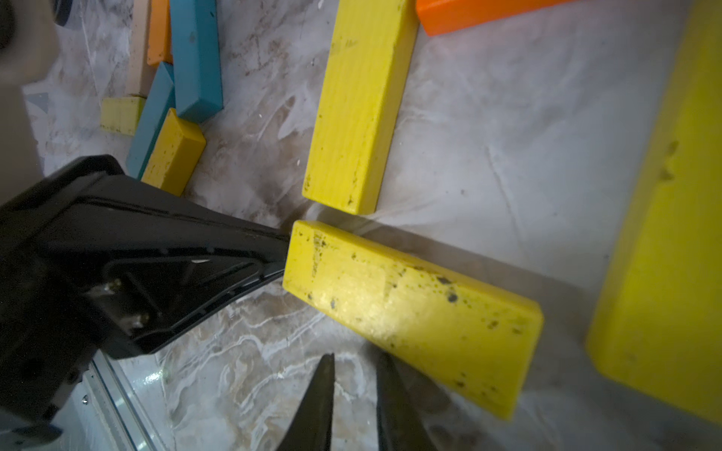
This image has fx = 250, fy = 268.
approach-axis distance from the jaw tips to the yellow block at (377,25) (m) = 0.043
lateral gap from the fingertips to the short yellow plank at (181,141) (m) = left: 0.111
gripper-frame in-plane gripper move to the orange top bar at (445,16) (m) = right: 0.028, up: 0.107
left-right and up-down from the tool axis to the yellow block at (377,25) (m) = right: 0.006, up: 0.106
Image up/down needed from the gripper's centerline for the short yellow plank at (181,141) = up
